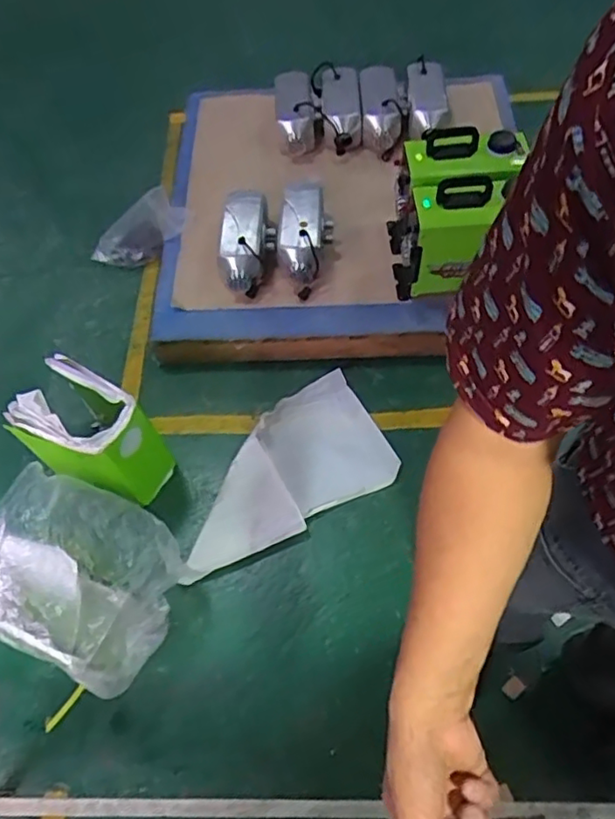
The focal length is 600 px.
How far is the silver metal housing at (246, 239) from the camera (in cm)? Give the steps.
Edge pixels: (257, 192), (245, 296)
Actual size ≈ 28.9 cm
Apparent size = √((257 − 245)² + (296 − 192)²) = 105 px
Distance = focal length × actual size ÷ apparent size = 600 × 28.9 ÷ 105 = 165.1 cm
